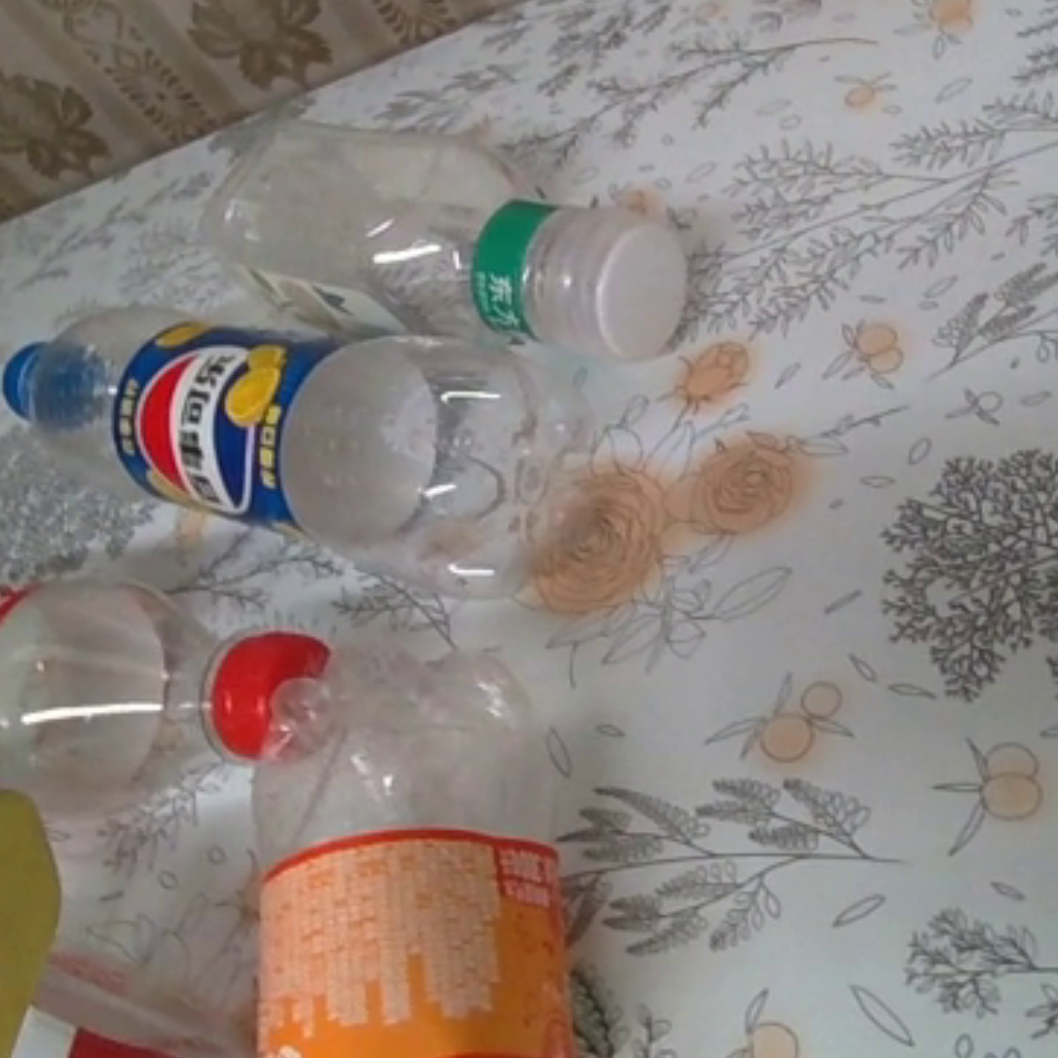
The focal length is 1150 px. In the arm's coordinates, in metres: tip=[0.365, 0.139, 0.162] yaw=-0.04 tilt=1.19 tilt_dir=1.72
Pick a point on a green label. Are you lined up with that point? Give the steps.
Green label: at (510, 235)
Going straight down, the gripper lands: below the picture
Offset right in the picture ≈ -0.071 m
Offset up in the picture ≈ 0.203 m
Picture right, in the arm's axes = (cos(yaw), sin(yaw)) = (cos(-0.04), sin(-0.04)) = (0.999, -0.040)
Picture up, in the arm's axes = (-sin(yaw), cos(yaw)) = (0.040, 0.999)
Move = offset right × picture right + offset up × picture up = -0.071 × (0.999, -0.040) + 0.203 × (0.040, 0.999) = (-0.063, 0.206) m
Target = tip + move = (0.365, 0.139) + (-0.063, 0.206) = (0.302, 0.345) m
Distance to move = √((-0.063)² + 0.206²) = 0.215 m
Lined up (within 0.02 m)? 0.215 ≥ 0.02, so no
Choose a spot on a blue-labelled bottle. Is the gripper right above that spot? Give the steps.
Blue-labelled bottle: at (410, 454)
Going straight down, the gripper lands: below the picture
Offset right in the picture ≈ -0.091 m
Offset up in the picture ≈ 0.131 m
Picture right, in the arm's axes = (cos(yaw), sin(yaw)) = (cos(-0.04), sin(-0.04)) = (0.999, -0.040)
Picture up, in the arm's axes = (-sin(yaw), cos(yaw)) = (0.040, 0.999)
Move = offset right × picture right + offset up × picture up = -0.091 × (0.999, -0.040) + 0.131 × (0.040, 0.999) = (-0.086, 0.135) m
Target = tip + move = (0.365, 0.139) + (-0.086, 0.135) = (0.279, 0.274) m
Distance to move = √((-0.086)² + 0.135²) = 0.160 m
Lined up (within 0.02 m)? 0.160 ≥ 0.02, so no
